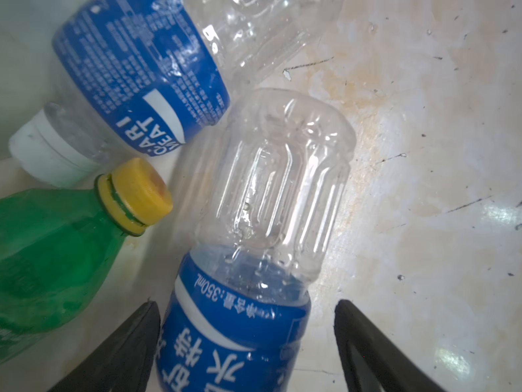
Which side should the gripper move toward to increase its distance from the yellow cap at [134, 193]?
right
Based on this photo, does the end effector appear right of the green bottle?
yes
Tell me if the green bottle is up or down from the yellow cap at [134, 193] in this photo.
down
